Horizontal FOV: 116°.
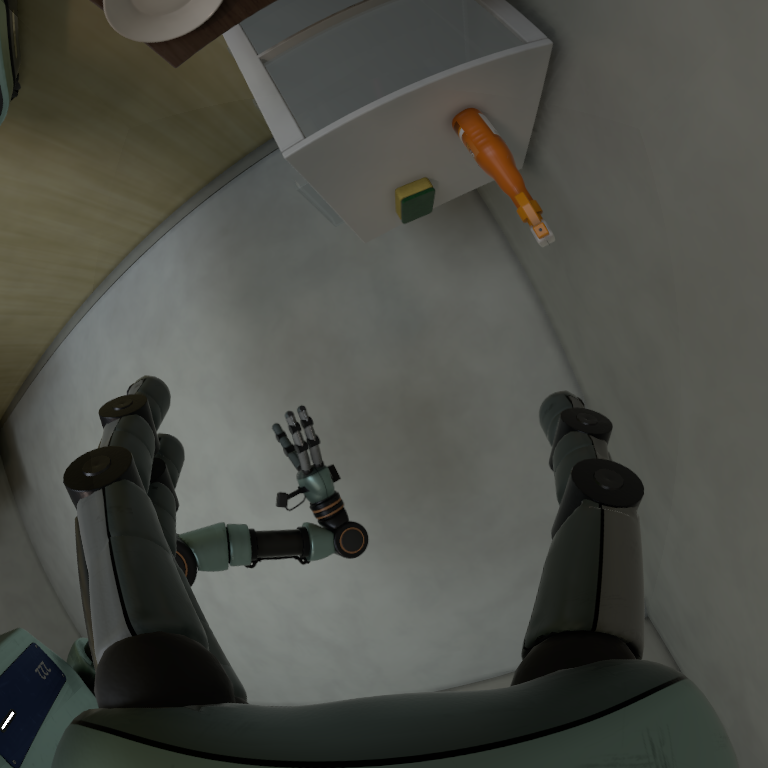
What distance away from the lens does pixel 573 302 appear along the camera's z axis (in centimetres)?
86.7

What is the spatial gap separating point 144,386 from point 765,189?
0.450 metres

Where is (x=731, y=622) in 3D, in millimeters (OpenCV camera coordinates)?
(719, 493, 426)

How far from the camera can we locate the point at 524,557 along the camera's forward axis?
4.052ft

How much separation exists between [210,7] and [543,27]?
0.417m

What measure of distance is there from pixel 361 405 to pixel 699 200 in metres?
1.165

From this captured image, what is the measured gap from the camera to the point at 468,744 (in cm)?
2.1

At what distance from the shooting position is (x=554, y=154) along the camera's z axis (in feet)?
1.780

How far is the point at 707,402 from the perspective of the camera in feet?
1.397

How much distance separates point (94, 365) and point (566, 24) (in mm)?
2274

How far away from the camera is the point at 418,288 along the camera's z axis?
1.256 m

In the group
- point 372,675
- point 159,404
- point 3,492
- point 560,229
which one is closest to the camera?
point 159,404

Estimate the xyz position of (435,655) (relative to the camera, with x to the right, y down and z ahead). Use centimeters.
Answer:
(22.3, 117.6, 133.4)

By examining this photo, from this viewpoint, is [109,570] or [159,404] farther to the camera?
[159,404]

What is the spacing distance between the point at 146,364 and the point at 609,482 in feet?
6.140

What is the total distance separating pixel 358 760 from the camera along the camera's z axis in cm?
2.0

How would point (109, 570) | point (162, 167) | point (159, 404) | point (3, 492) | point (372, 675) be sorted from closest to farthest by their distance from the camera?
1. point (109, 570)
2. point (159, 404)
3. point (162, 167)
4. point (372, 675)
5. point (3, 492)

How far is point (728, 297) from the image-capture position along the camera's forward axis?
0.300 m

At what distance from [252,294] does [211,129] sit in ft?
2.283

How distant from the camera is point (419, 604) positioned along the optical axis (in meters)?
1.331

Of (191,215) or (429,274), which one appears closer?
(429,274)

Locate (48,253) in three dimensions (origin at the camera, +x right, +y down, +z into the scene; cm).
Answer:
(-147.9, -57.5, 112.7)

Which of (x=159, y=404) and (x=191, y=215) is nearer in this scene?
(x=159, y=404)
